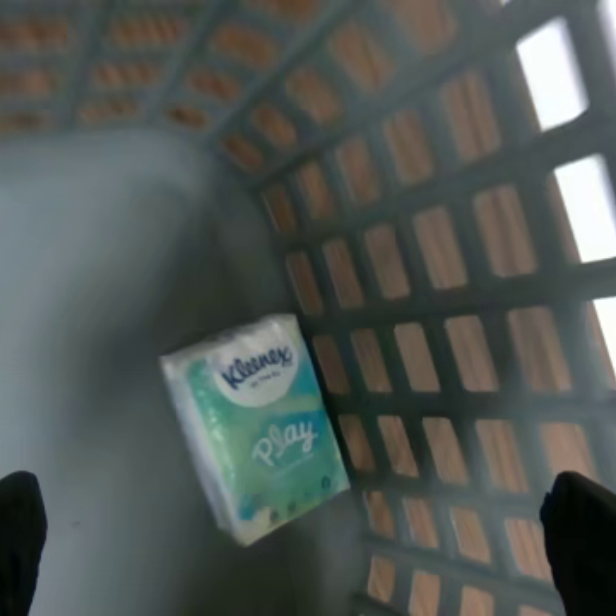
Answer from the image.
<question>What lateral offset do the fingertips have to make up to be aligned with the green wipes pack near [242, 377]?</question>
<answer>17 millimetres to the left</answer>
<question>Looking at this photo, what's the depth of the green wipes pack?</question>
<answer>202 millimetres</answer>
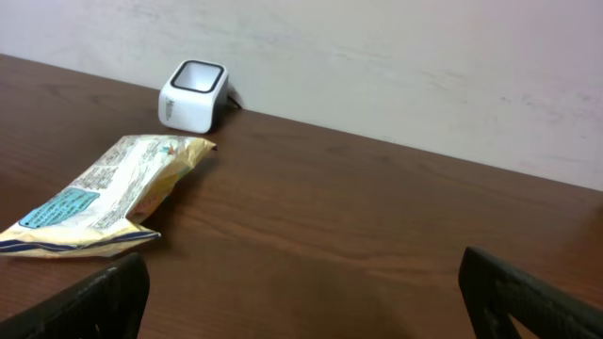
<question>What lateral offset do the fingertips have to make up to be aligned with the pale yellow snack bag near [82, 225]?</question>
<answer>177 millimetres to the left</answer>
<question>Looking at this photo, what's the depth of the pale yellow snack bag?</question>
<answer>247 millimetres</answer>
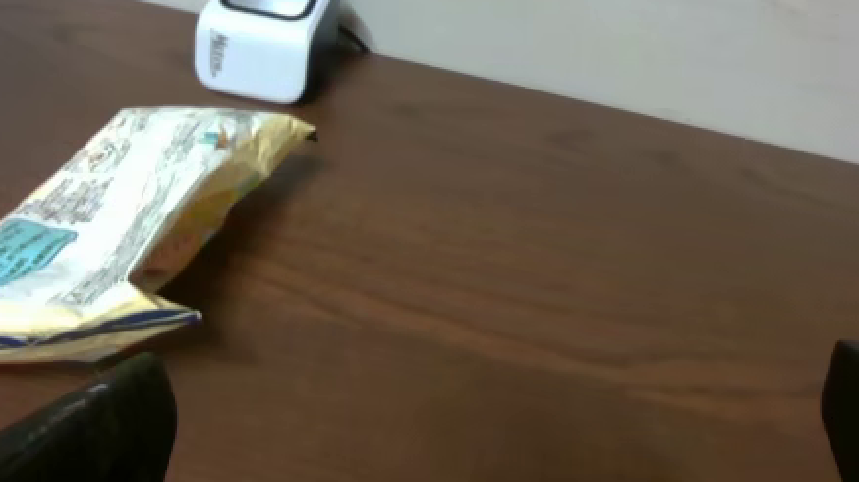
<question>What lateral offset do the fingertips have to make up to be aligned with the small white scanner?</question>
<answer>169 millimetres to the left</answer>
<question>Looking at this photo, what's the depth of the pale yellow snack bag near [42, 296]?</question>
<answer>248 millimetres</answer>
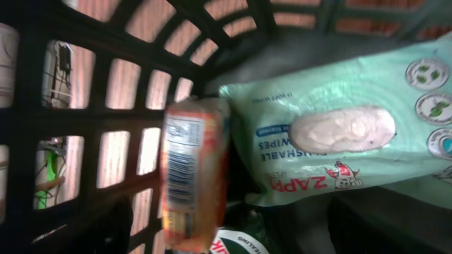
<question>What lateral offset do the fingertips have to make up to be aligned with the green wipes pack near [396, 80]?</question>
<answer>76 millimetres to the right</answer>
<question>Looking at this photo, what's the depth of the green wipes pack near [396, 80]?</question>
<answer>101 millimetres</answer>
